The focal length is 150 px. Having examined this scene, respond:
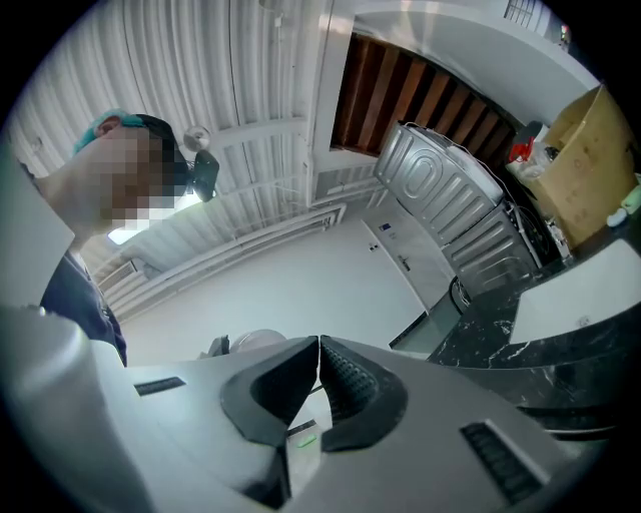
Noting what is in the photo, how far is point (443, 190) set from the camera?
74.0cm

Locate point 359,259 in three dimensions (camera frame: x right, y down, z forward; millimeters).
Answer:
(645, 31, 2494)

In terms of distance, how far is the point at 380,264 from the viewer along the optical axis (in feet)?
8.22

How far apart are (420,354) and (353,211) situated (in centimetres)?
262.5

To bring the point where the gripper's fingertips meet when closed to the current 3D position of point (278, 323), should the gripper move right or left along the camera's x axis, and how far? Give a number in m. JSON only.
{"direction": "left", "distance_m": 0.558}

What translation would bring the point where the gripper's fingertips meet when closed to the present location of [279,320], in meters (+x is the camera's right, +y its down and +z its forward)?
(-0.548, 0.800, 1.808)

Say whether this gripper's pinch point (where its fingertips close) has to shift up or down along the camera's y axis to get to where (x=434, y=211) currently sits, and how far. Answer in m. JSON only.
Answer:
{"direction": "up", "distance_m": 0.360}

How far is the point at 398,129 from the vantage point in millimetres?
786

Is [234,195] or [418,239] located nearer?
[234,195]

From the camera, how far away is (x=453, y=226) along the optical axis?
2.535 ft

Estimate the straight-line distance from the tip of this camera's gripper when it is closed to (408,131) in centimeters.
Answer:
123.2

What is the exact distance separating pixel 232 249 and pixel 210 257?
1.014 ft

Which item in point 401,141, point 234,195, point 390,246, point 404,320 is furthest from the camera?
point 390,246

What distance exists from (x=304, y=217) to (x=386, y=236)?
165.2cm

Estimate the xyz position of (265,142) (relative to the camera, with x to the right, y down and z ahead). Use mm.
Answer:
(-573, -1194, 1296)

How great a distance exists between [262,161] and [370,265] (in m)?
2.16

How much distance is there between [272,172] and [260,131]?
586mm

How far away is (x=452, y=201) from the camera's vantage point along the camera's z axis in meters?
0.72

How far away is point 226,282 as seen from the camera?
6.585 ft

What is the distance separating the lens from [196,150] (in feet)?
2.48

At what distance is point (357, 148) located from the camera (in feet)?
5.22

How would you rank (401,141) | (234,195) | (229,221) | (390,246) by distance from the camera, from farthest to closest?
(390,246) > (229,221) > (234,195) > (401,141)

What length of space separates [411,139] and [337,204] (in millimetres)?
1594

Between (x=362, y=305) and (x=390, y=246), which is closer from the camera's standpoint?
(x=362, y=305)

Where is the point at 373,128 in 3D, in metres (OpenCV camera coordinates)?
(0.578, -1.424, 1.319)

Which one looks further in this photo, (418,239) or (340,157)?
(418,239)

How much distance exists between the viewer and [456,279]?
1.43 metres
